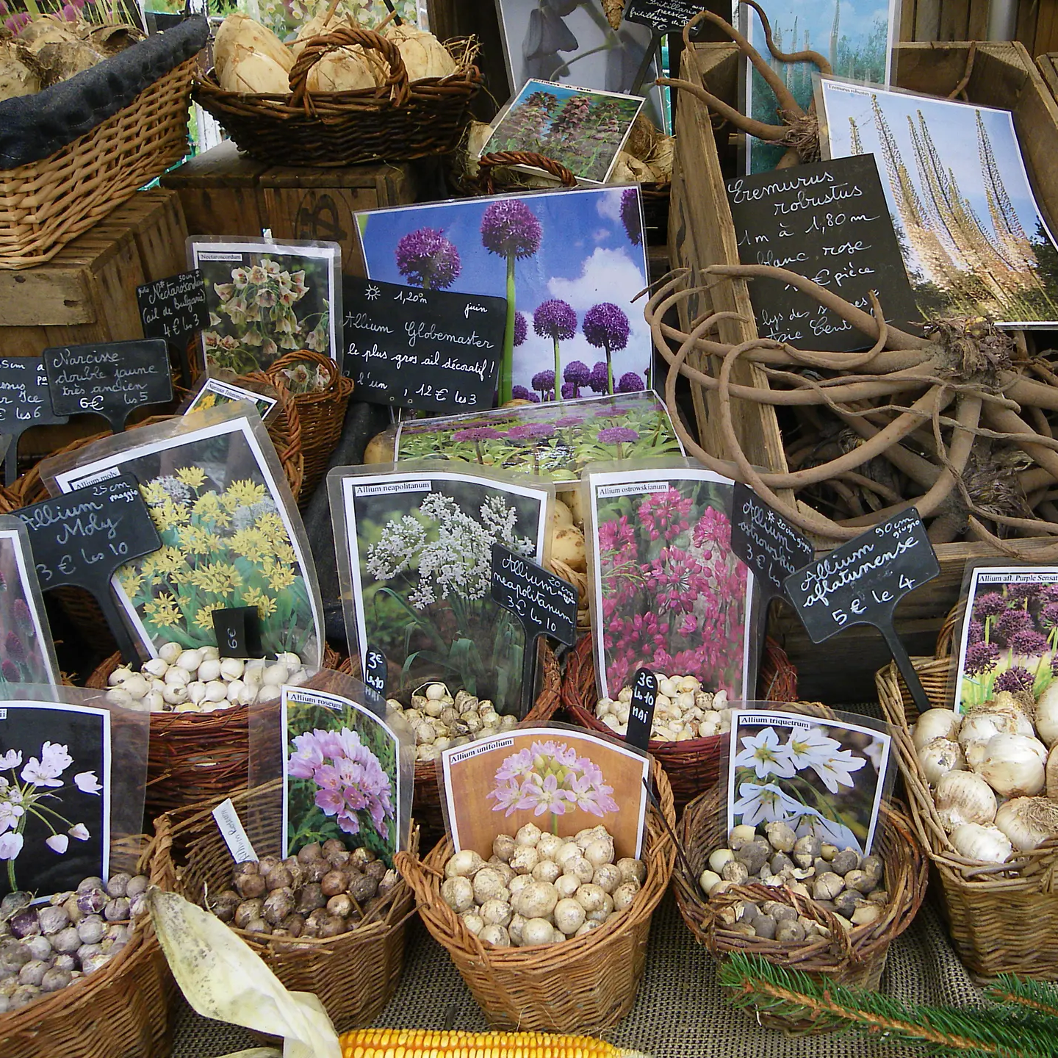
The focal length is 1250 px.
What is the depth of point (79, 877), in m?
0.88
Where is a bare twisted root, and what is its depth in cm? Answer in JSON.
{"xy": [921, 426], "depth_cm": 105.0}
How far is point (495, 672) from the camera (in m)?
1.03
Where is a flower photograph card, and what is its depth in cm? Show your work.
Pixel: (537, 281)
Edges: (357, 213), (650, 335)
Size in the image = sqrt((650 - 357)^2 + (335 - 213)^2) = 317 px
Real size: about 34.1 cm
Distance = focal length * real size / size in the image = 1250 * 34.1 / 317 = 134.5 cm
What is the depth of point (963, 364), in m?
1.01
